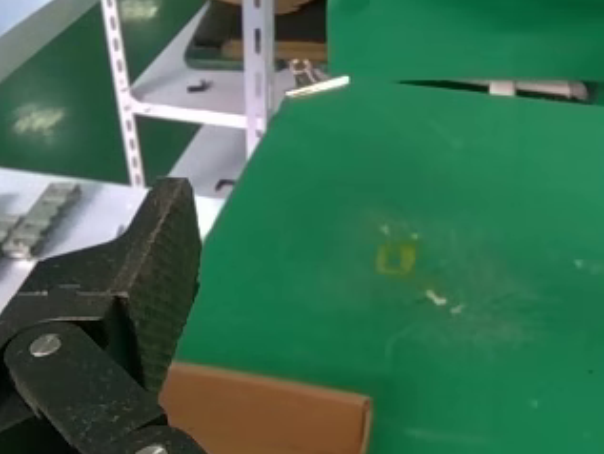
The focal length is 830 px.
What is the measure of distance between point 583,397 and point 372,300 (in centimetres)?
17.6

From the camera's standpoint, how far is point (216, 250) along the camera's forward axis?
71.3 cm

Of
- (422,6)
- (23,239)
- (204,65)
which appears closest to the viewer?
(23,239)

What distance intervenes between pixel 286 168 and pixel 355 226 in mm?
108

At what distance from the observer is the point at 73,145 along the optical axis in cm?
222.5

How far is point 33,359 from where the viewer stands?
0.110 metres

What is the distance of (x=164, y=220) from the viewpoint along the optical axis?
0.464 feet

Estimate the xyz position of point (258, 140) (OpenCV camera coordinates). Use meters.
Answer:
(-0.045, -0.095, 0.906)

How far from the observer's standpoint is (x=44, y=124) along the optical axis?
7.545 ft

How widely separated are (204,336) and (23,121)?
185.2 cm

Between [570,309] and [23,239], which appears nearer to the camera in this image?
[570,309]

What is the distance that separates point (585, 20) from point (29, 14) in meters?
1.075

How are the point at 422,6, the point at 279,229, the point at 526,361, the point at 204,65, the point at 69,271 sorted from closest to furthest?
the point at 69,271 → the point at 526,361 → the point at 279,229 → the point at 422,6 → the point at 204,65

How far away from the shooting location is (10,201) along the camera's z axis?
0.970 metres

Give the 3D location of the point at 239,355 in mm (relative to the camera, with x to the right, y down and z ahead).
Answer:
(-43, 92, 620)

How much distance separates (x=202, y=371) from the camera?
545 millimetres

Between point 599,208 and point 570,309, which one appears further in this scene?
point 599,208

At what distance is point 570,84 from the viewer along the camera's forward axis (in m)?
1.360

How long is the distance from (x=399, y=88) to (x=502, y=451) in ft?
1.583

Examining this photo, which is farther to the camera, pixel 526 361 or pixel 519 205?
pixel 519 205

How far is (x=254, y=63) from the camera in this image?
86.4cm

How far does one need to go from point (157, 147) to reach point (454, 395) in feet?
5.642

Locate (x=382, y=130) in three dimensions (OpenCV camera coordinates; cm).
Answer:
(8.4, -10.0, 85.1)
